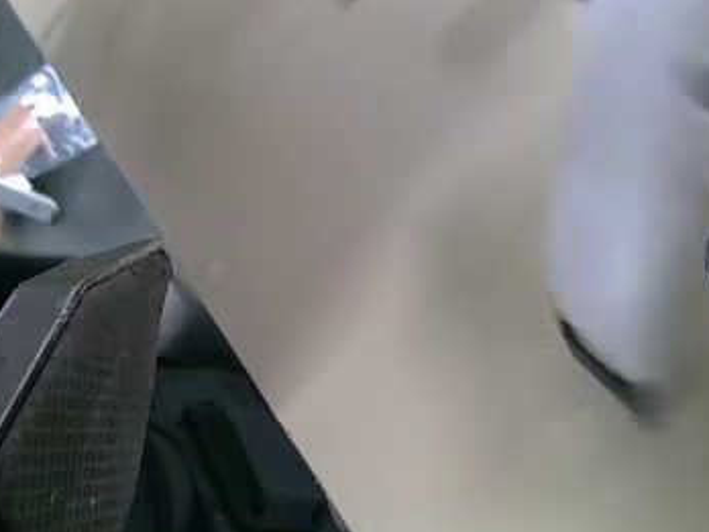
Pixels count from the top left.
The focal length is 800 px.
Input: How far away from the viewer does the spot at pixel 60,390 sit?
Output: around 7.3 cm
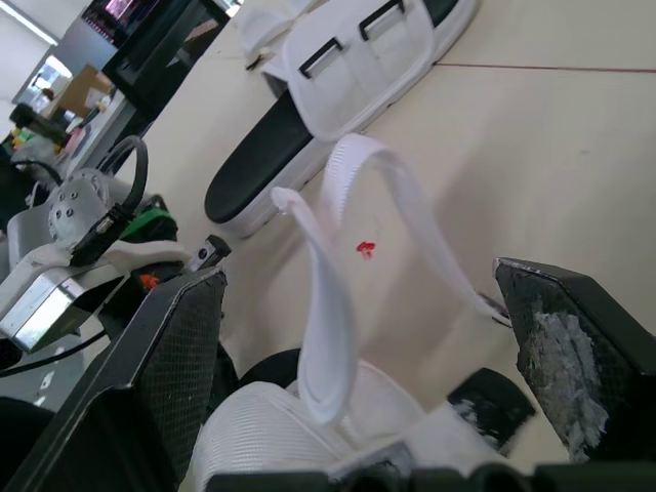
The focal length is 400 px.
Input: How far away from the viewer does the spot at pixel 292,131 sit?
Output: around 29.4 cm
